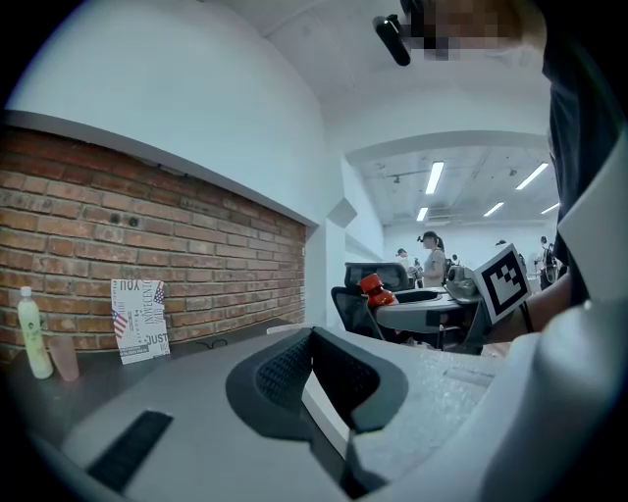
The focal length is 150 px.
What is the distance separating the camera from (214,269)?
601 mm

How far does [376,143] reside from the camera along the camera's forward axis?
1.160 meters

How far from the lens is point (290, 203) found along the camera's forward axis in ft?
2.877

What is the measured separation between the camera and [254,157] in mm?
642

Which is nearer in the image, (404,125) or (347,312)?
(347,312)

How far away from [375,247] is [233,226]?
3343 millimetres

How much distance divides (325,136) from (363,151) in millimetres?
505

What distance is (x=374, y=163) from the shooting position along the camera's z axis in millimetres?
2470

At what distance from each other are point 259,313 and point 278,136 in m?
1.092

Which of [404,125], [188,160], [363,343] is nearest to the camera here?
[363,343]

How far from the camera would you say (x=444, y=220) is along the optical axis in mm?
3669

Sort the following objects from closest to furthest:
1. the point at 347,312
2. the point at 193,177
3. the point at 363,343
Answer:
the point at 363,343 < the point at 193,177 < the point at 347,312

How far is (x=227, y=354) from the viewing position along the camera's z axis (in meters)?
0.066

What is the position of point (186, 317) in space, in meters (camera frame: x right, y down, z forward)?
(-0.519, 0.265, 0.469)

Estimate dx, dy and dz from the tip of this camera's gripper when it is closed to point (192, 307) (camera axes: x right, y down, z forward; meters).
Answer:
(-0.512, 0.176, 0.388)

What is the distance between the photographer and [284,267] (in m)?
1.003

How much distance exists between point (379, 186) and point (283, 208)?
316.7cm

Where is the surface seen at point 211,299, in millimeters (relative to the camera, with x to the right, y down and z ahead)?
(-459, 211, 574)

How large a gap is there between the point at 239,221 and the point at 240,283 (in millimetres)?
329

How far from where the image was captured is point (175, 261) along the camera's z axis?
0.456m

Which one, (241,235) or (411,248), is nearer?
(241,235)

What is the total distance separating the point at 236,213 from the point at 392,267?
2.733 feet

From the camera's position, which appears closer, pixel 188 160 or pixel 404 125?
pixel 188 160

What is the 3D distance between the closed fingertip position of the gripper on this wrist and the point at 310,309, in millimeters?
1118

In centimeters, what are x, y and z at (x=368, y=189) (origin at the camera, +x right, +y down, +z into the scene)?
(132.0, -152.3, 330.1)

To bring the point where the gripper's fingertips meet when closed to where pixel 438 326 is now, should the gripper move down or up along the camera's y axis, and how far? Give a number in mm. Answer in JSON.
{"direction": "down", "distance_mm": 25}

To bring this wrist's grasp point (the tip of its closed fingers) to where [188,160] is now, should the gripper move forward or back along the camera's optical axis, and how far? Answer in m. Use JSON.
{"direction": "forward", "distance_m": 0.275}
